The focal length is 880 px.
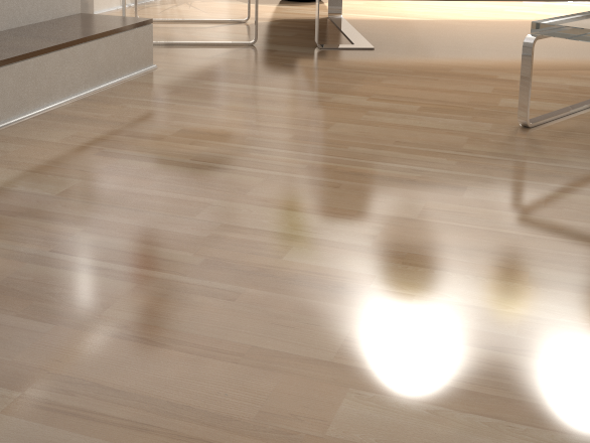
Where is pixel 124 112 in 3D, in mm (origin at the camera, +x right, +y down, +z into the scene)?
(-415, -263, 2130)

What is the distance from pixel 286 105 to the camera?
87.8 inches

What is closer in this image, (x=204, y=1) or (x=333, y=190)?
(x=333, y=190)

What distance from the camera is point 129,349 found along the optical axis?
110 centimetres

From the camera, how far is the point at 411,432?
96 cm

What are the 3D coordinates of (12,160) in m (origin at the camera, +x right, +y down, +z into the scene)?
(-0.56, -0.12, 1.76)

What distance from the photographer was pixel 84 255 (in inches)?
53.1

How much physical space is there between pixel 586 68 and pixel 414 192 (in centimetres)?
138

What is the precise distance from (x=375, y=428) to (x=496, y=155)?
3.36ft

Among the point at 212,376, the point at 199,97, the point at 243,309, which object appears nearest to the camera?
the point at 212,376

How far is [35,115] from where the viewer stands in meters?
2.09

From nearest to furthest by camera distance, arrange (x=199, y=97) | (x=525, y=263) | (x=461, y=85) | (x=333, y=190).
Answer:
(x=525, y=263) → (x=333, y=190) → (x=199, y=97) → (x=461, y=85)

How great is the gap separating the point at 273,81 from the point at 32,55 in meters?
0.71

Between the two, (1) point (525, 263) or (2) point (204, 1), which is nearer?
(1) point (525, 263)

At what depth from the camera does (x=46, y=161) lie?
176 centimetres

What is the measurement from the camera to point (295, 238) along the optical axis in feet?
4.69

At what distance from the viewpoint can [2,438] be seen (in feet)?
3.07

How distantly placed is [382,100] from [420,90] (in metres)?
0.17

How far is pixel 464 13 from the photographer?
388 centimetres

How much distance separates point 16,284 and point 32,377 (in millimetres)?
246

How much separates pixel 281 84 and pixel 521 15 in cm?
183

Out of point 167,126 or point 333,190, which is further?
point 167,126

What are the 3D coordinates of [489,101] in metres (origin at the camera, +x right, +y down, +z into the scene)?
(0.52, -0.32, 2.32)
